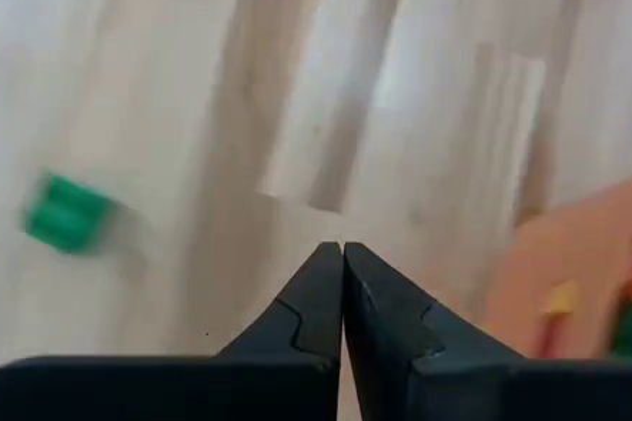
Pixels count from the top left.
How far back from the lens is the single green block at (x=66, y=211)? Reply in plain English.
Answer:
Measured from the camera, the single green block at (x=66, y=211) is 22 centimeters away.
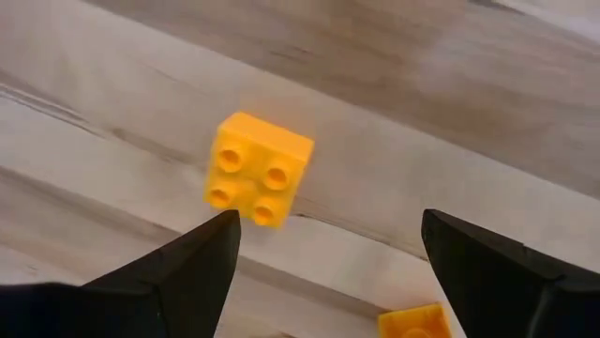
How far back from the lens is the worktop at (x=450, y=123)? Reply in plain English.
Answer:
Measured from the camera, the worktop at (x=450, y=123) is 11 centimeters away.
